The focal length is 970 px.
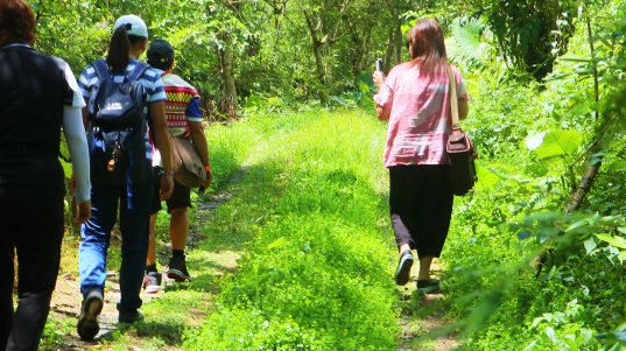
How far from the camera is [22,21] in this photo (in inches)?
203

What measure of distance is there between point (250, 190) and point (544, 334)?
9.39m

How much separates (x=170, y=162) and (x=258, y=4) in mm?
28316

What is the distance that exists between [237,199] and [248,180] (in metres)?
2.53

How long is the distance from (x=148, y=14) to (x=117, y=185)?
27.7ft

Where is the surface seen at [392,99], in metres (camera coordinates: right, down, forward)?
(0.66, -0.63, 8.33)

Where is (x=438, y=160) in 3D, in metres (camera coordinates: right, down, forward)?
(1.00, -0.12, 7.95)

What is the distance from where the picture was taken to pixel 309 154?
17641mm

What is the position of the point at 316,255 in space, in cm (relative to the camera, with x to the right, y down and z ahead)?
(3, 63, 760)

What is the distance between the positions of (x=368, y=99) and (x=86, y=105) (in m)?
29.9

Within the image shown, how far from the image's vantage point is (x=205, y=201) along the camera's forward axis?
14.5 metres

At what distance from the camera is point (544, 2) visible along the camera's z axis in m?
16.2

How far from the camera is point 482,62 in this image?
741 inches

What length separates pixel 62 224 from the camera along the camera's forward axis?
5.30m

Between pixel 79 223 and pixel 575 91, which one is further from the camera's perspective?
pixel 575 91

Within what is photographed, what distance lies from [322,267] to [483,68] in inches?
475

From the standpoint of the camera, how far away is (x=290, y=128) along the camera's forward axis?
25.3 metres

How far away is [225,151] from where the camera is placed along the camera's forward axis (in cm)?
1895

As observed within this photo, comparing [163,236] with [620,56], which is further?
[163,236]

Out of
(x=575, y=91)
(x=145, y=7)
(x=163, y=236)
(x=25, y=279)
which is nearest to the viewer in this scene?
(x=25, y=279)

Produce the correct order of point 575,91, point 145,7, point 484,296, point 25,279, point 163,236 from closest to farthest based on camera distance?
point 484,296, point 25,279, point 575,91, point 163,236, point 145,7

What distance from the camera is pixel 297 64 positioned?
41.1m

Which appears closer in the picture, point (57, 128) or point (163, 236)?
point (57, 128)
